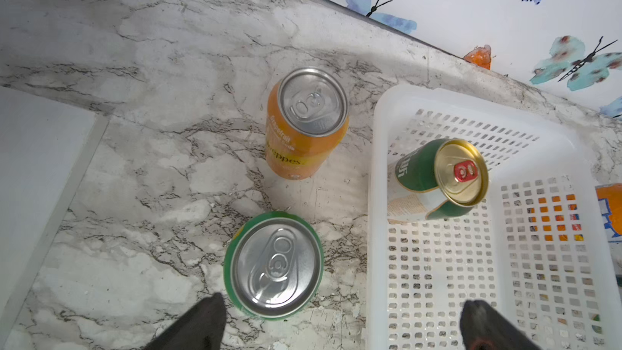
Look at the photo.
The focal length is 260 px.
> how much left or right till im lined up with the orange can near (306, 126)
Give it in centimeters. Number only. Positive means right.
-2.5
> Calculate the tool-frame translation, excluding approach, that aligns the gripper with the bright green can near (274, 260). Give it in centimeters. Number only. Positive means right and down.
[-4.2, 3.2]
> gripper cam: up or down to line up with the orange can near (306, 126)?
up
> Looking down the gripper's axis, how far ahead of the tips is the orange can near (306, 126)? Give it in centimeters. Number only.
11.4
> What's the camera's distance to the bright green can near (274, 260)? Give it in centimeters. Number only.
15.8
